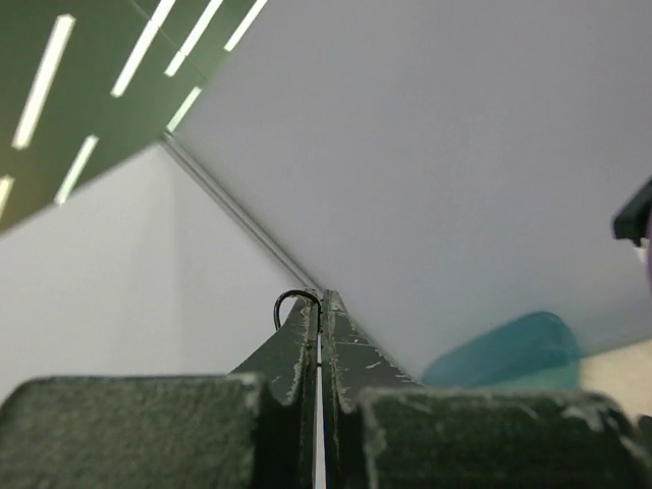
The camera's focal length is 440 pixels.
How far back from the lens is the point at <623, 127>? 73.1 centimetres
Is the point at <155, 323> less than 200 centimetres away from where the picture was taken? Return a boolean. true
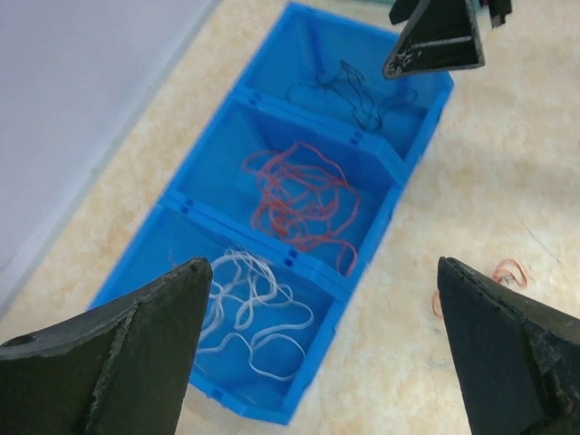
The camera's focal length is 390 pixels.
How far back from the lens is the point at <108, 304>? 10.4 centimetres
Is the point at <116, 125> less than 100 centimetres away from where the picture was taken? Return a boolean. true
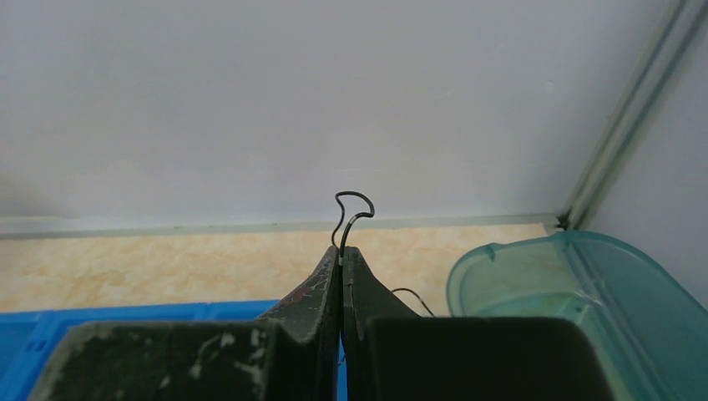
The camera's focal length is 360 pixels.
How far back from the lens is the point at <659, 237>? 43.5 centimetres
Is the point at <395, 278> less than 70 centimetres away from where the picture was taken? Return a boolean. true
